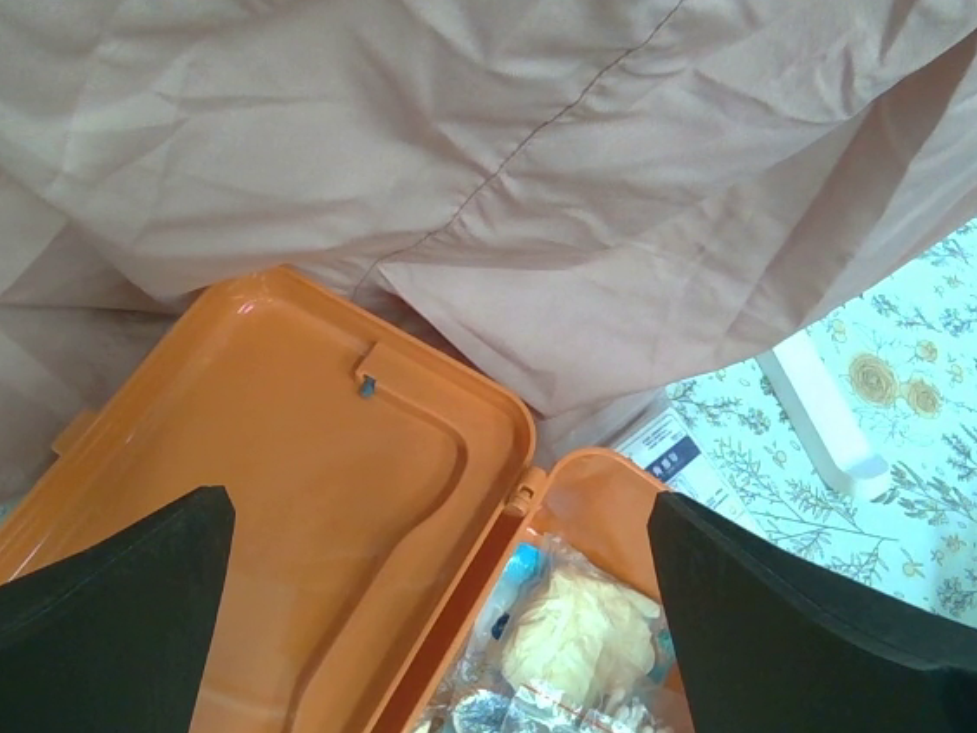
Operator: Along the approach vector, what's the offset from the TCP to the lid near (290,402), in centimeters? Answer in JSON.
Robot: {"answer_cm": 12.9}
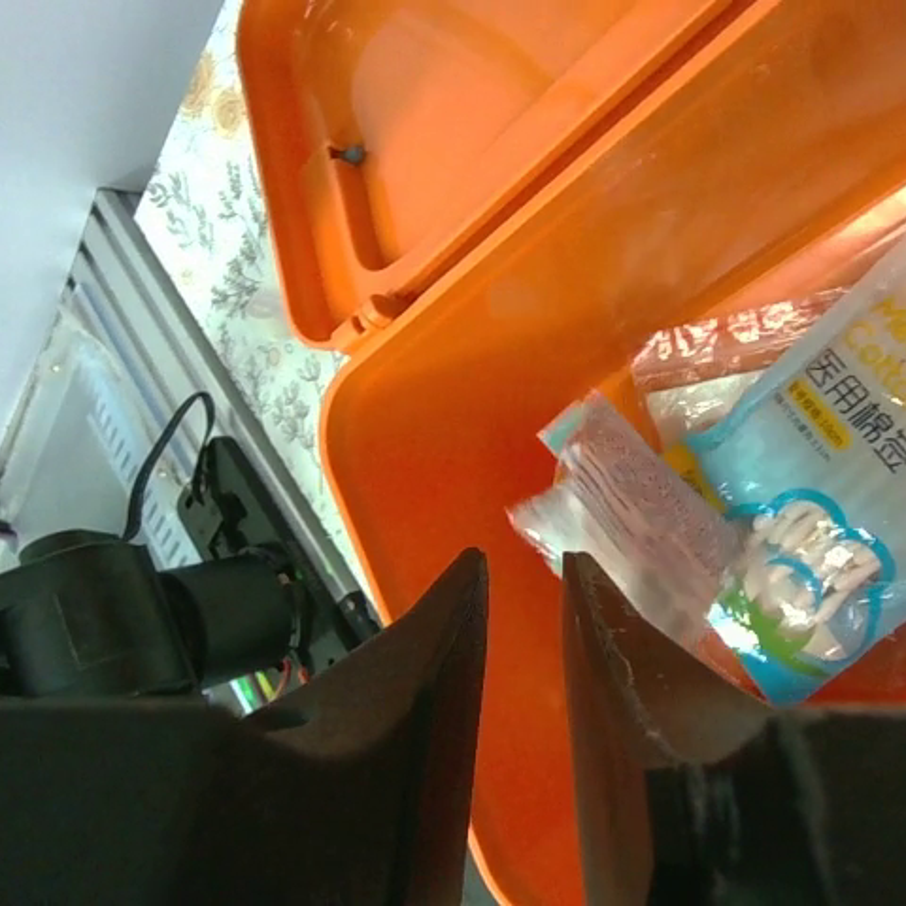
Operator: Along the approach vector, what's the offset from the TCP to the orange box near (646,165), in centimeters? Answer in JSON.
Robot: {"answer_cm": 8.8}
